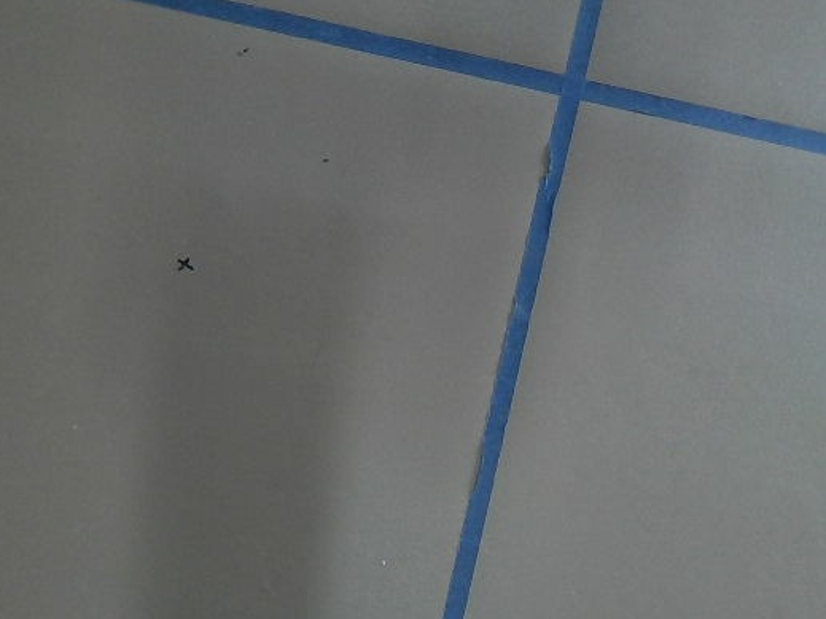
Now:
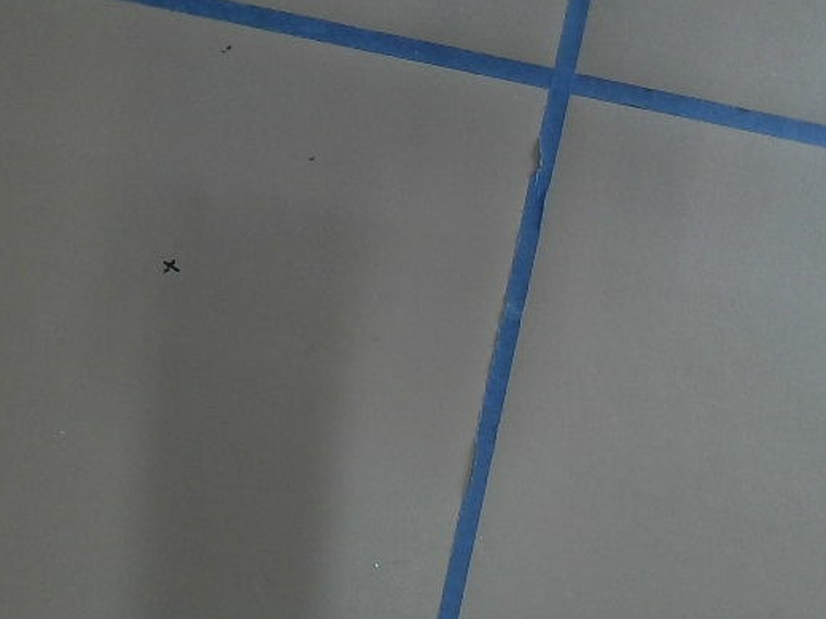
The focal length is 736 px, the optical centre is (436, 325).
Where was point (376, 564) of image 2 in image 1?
[383, 561]
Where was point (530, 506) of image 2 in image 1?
[536, 506]
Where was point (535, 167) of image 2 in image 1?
[545, 172]
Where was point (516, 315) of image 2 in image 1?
[524, 317]
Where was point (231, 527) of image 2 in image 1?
[240, 523]
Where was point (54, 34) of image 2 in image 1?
[74, 34]
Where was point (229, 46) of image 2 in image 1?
[246, 49]
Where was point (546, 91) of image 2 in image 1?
[557, 97]
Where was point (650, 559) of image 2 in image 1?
[653, 559]
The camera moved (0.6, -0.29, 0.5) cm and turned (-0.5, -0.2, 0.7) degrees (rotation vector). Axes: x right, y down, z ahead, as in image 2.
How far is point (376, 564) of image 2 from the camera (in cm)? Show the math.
In image 1: (383, 561)
Lens distortion: small
With the camera's turn undone = (383, 561) rotated by (0.5, 0.2, -0.7) degrees = (389, 554)
Parallax in x = 389 - 376 = 13 px
Pixels from centre = 389 - 436 = -47 px
Depth = (focal length * move right - pixels from centre * move ahead) / parallax = (736 * 0.6 - (-47) * 0.5) / 13 = (441.6 - (-23.5)) / 13 = 465.1 / 13 = 35.8 cm
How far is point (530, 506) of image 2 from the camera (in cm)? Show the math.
In image 1: (536, 506)
Lens distortion: small
With the camera's turn undone = (536, 506) rotated by (0.5, 0.2, -0.7) degrees = (541, 498)
Parallax in x = 541 - 530 = 11 px
Pixels from centre = 541 - 436 = 105 px
Depth = (focal length * move right - pixels from centre * move ahead) / parallax = (736 * 0.6 - 105 * 0.5) / 11 = (441.6 - 52.5) / 11 = 389.1 / 11 = 35.4 cm
